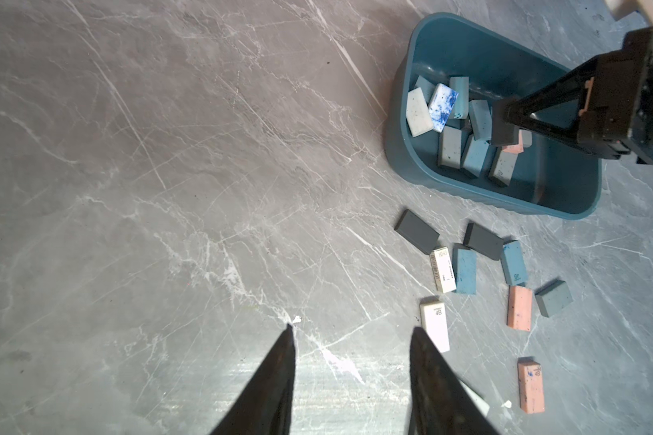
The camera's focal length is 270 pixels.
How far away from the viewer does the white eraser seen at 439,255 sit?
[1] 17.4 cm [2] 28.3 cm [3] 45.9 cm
2

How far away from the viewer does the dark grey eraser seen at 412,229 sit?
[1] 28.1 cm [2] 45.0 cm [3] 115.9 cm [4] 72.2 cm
1

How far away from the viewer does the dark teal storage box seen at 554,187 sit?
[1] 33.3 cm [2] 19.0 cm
1

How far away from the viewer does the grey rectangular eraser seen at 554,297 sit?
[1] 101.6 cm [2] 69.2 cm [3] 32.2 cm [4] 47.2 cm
3

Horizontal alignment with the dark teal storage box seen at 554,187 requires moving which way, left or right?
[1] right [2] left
1

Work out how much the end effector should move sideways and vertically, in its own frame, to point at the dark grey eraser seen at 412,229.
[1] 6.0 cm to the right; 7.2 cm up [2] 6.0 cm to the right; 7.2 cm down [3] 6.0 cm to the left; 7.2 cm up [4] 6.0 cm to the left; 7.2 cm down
2

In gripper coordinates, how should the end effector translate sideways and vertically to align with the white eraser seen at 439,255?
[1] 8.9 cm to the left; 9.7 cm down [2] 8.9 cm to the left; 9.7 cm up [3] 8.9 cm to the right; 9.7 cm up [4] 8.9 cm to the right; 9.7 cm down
4

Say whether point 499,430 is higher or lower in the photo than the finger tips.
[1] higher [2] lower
2

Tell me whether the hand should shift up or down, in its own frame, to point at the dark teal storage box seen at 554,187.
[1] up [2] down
2

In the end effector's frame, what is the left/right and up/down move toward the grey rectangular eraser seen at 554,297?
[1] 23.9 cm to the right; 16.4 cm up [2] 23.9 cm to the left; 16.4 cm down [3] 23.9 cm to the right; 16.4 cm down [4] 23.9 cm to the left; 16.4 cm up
3

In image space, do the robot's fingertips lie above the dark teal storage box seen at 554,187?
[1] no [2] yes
1

